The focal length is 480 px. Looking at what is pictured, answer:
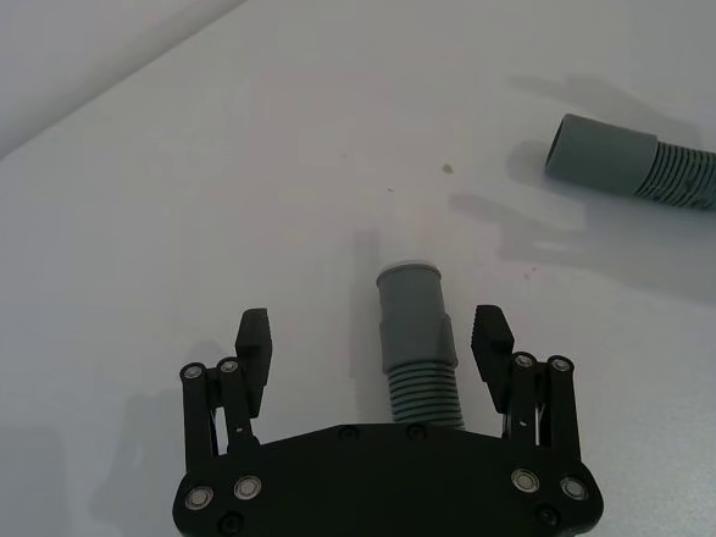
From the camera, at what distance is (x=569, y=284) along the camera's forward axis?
203mm

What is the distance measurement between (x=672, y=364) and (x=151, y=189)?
241mm

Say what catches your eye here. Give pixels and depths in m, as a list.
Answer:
- short curved elbow (420, 352): 0.162 m

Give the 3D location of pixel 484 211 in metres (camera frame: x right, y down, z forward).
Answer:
(0.058, -0.026, 0.221)

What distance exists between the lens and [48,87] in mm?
262

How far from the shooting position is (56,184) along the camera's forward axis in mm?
235

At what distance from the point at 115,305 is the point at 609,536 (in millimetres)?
207

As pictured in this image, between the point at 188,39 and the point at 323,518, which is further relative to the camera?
the point at 188,39

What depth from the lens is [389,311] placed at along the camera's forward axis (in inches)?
6.91

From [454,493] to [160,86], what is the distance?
0.26m

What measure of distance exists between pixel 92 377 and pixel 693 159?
0.26 m

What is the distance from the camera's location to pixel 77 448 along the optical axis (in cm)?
17.5

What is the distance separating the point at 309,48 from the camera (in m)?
0.28

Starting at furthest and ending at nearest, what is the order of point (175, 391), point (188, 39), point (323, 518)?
point (188, 39) > point (175, 391) > point (323, 518)

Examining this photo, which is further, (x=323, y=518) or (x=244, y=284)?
(x=244, y=284)

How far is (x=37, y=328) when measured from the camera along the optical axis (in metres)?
0.20

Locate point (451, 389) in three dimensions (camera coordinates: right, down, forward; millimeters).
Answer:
(31, 40, 161)

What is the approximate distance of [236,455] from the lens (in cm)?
10.2
